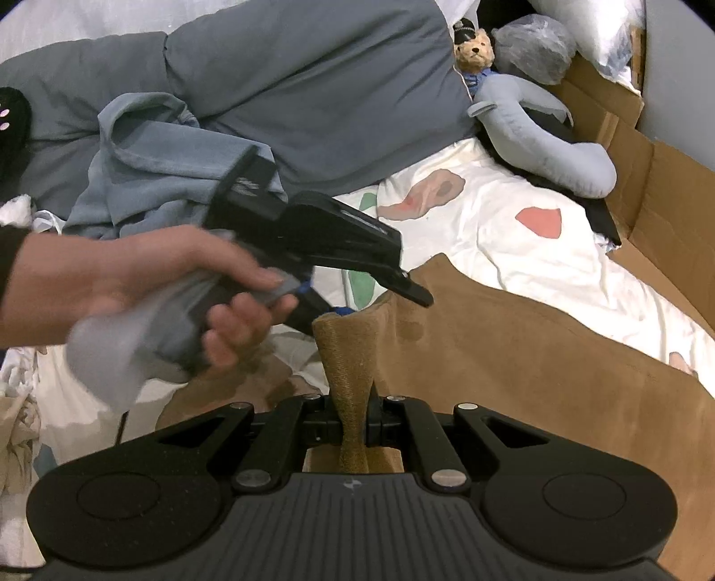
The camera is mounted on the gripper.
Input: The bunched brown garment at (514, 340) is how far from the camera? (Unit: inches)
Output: About 12.0 in.
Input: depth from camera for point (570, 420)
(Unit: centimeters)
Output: About 23.2 cm from the camera.
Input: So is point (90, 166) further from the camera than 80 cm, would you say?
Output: No.
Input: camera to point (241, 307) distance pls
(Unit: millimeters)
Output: Close to 200 mm.
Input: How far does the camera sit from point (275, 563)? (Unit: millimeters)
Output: Roughly 34 mm from the viewpoint.
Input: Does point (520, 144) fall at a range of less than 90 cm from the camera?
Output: Yes.
